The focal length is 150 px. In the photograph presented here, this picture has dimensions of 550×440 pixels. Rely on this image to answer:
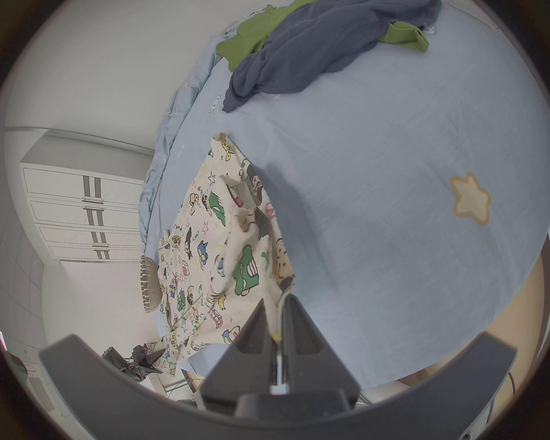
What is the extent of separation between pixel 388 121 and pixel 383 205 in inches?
2.73

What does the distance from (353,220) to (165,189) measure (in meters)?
0.694

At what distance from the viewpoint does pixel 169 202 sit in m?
0.459

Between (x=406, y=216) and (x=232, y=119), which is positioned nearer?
(x=406, y=216)

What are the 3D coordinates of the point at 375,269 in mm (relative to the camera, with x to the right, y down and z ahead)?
(72, 34, 89)

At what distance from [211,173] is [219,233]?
114 millimetres

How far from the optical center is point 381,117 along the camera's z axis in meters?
0.089

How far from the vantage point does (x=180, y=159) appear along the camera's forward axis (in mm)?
426

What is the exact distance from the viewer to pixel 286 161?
5.82 inches

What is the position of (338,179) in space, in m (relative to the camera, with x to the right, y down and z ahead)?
(0.052, -0.034, 0.113)

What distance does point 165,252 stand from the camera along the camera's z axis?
40.4 cm

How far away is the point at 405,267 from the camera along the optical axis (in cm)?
7.7

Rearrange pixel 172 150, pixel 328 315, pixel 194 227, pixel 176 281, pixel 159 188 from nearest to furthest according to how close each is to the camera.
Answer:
pixel 328 315 < pixel 194 227 < pixel 176 281 < pixel 172 150 < pixel 159 188

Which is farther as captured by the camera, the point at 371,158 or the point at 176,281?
the point at 176,281

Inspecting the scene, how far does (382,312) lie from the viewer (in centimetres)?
8.1

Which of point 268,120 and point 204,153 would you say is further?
point 204,153

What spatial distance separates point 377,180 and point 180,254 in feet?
1.322

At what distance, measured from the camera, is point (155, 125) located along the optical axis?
1125 mm

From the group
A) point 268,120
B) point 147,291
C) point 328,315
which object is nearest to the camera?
point 328,315

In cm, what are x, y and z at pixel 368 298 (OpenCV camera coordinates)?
(6.9, 5.7, 9.0)

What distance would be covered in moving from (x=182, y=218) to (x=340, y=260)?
33.9cm

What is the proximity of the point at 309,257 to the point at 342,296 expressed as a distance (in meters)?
0.041

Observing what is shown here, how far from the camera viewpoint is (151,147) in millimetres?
1272
